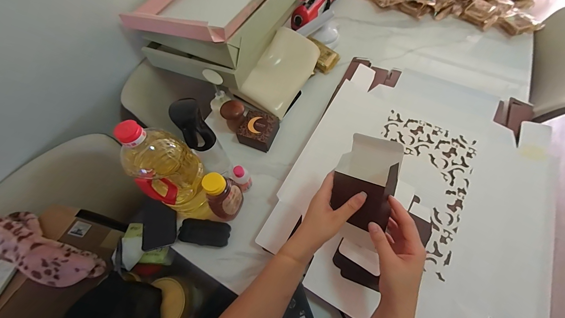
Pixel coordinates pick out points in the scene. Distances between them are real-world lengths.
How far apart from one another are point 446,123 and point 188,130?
0.627 meters

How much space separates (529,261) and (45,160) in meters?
1.053

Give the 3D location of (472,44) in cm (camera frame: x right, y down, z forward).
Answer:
(60.7, -36.5, 75.9)

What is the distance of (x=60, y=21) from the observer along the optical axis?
0.454 metres

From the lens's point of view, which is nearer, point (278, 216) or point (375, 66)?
point (278, 216)

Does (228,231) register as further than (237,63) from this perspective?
No

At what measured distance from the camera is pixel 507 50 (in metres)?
0.747

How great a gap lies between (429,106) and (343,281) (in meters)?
0.516

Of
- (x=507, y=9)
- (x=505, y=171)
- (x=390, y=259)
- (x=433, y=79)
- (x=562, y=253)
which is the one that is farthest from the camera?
(x=562, y=253)

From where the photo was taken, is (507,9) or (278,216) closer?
(278,216)

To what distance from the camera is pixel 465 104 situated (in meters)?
0.643

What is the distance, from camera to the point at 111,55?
0.667m

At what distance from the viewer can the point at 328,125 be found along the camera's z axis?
602 mm

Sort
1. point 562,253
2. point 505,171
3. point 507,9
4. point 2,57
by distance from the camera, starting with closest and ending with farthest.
point 2,57 < point 505,171 < point 507,9 < point 562,253

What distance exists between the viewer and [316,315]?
45.4 centimetres

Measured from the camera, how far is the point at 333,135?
1.970 feet

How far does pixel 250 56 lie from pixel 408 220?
1.704 feet

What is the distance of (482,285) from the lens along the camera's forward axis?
1.464 ft

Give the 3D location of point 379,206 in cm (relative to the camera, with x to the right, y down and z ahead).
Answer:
(14.5, 7.2, 35.8)

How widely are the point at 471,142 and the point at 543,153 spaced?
0.452 ft

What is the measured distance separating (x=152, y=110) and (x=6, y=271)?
0.458 m

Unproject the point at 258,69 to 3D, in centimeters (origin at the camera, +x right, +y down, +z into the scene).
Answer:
(-6.6, -25.0, 66.3)

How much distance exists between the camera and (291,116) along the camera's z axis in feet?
2.268
